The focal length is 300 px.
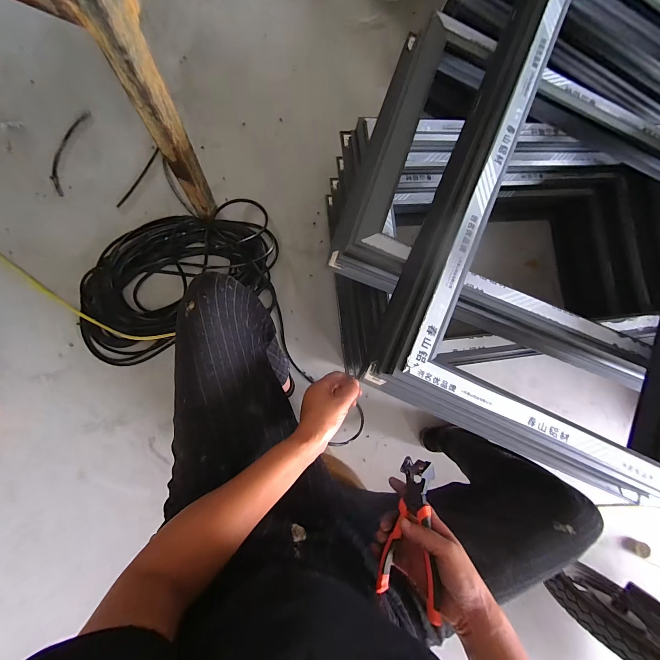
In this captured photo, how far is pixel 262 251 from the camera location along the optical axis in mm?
925

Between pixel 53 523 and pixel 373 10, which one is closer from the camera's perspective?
pixel 53 523

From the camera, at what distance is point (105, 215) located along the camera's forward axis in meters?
0.890

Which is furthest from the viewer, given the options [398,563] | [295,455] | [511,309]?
[511,309]

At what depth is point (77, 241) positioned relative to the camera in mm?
876

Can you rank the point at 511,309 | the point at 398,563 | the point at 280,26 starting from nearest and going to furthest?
the point at 398,563 → the point at 511,309 → the point at 280,26

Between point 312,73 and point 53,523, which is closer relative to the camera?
point 53,523

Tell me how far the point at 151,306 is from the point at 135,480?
0.493 m

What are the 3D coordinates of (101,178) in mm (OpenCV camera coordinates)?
(-671, -446, 887)

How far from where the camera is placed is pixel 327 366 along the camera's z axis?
916 millimetres

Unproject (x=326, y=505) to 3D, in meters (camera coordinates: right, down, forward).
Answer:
(-0.006, 0.257, 0.442)

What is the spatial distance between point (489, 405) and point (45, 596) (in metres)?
1.163

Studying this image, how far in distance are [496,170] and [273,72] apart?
904 millimetres

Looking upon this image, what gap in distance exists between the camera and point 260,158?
0.973m

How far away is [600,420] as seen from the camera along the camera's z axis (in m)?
1.064

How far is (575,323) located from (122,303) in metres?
1.068

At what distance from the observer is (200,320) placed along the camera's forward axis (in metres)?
0.429

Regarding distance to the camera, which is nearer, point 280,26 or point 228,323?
point 228,323

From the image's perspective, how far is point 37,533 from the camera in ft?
2.587

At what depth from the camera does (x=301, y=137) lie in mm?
992

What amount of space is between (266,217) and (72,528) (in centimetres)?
101.3

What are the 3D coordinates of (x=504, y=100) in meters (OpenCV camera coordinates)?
(0.276, -0.362, 0.478)

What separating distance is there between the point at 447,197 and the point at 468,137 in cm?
12.5
